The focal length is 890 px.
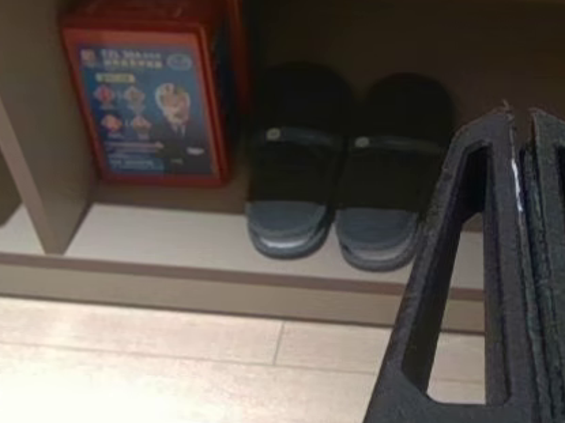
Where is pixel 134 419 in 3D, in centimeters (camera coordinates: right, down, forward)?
(-13.3, 19.3, 87.0)

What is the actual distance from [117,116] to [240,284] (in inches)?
8.11

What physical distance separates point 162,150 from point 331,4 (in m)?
0.356

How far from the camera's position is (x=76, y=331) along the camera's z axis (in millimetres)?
946

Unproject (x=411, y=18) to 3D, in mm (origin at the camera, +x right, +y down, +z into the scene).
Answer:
(167, -249, 1122)

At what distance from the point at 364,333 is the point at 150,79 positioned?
1.066 ft

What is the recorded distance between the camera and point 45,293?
3.175ft

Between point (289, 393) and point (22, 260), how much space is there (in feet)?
0.976

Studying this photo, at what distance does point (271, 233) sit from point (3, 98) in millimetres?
266

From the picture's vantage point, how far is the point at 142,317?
94.7 cm

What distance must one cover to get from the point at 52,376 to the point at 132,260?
133 millimetres

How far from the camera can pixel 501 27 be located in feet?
3.590

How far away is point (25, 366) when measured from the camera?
3.026ft

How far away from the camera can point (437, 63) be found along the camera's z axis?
3.484 ft

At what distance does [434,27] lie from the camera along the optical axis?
110.6 cm

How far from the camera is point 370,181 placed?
0.908m

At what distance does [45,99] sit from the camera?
0.855 m

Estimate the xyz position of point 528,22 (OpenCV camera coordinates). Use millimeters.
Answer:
(316, -244, 1097)
